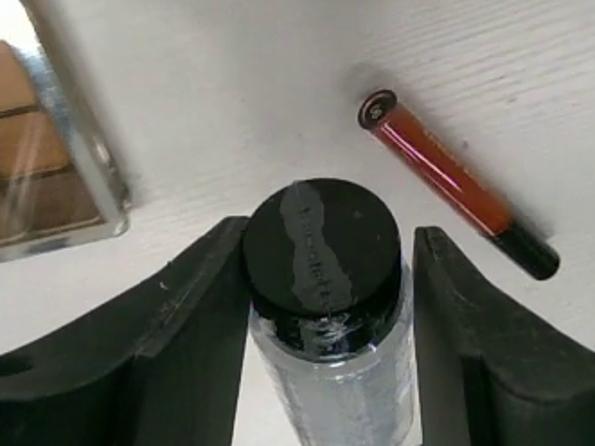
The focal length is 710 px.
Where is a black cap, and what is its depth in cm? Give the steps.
Pixel: (320, 241)
Endpoints: (313, 181), (333, 358)
Size in pixels = √((333 - 313)² + (358 - 181)²) = 178 px
Physical size ≈ 3.4 cm
Depth = focal length × physical size / size in pixels = 710 × 3.4 / 178 = 13.6 cm
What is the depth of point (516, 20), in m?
0.186
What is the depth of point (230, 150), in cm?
19.5
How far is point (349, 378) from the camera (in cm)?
14.2
